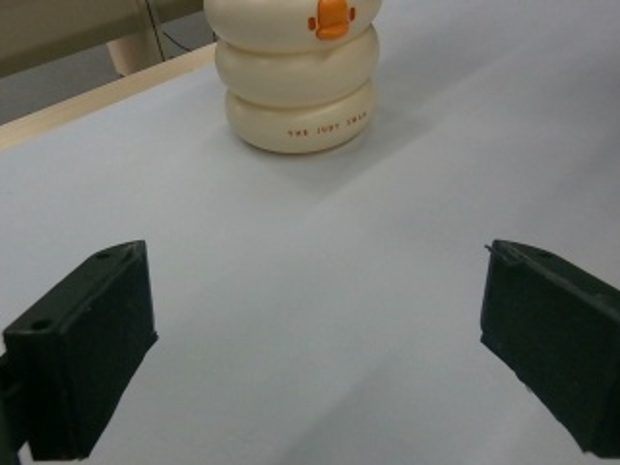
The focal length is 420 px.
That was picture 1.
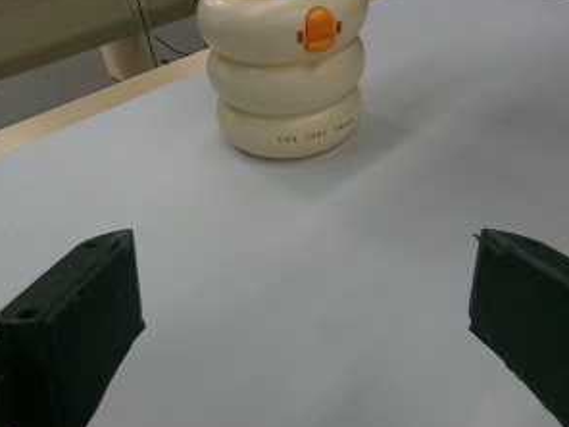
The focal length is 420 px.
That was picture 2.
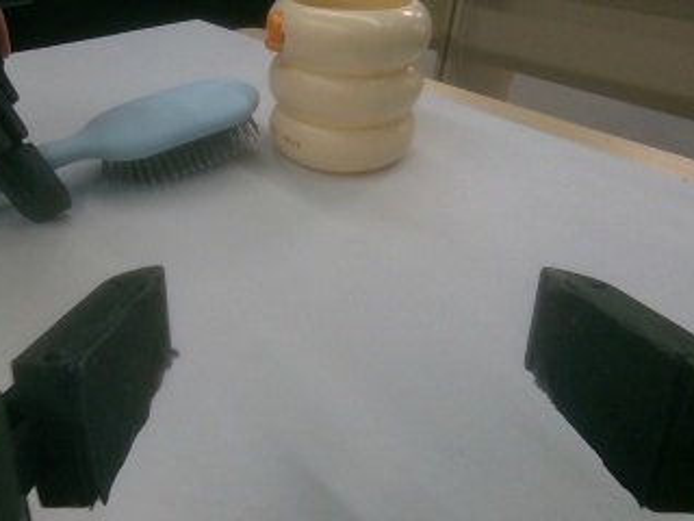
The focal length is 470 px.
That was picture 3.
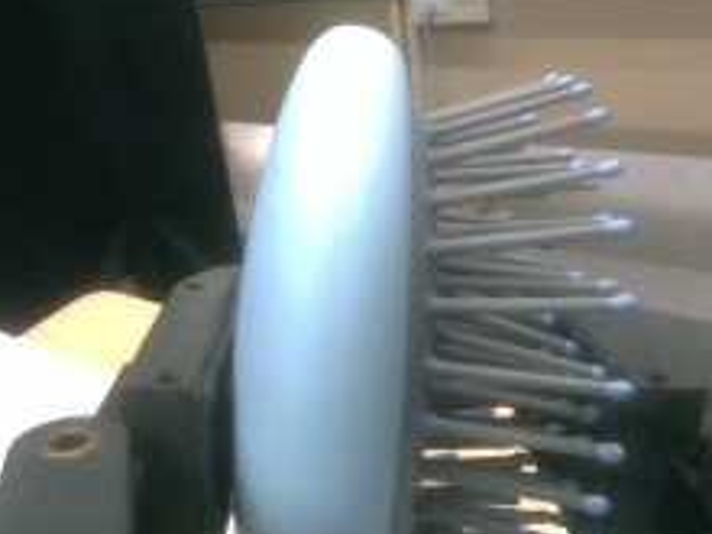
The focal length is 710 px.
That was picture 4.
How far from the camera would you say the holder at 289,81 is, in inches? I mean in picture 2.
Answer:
9.5 inches.
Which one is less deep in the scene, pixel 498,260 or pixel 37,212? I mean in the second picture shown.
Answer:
Pixel 498,260 is in front.
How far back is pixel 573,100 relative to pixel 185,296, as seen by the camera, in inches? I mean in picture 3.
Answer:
Around 61.3 inches, I think.
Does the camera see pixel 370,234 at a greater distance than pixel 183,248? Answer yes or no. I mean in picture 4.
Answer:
no
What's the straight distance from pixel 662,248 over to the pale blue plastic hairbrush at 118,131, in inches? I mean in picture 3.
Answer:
About 12.8 inches.
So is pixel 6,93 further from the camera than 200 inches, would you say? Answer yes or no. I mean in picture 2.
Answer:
no
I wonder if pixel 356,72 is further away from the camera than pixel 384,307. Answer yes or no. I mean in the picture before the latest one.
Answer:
yes
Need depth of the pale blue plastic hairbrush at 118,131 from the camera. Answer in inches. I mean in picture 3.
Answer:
I'd say 10.7 inches.
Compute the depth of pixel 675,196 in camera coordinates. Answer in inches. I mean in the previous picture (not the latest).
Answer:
13.1 inches or so.
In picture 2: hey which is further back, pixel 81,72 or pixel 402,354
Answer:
Pixel 81,72 is farther.
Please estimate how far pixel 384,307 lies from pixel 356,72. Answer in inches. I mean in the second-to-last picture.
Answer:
I get 5.6 inches.
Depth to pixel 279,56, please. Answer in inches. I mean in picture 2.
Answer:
Close to 9.1 inches.
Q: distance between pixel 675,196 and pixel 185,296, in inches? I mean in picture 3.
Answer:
About 12.7 inches, straight-line.
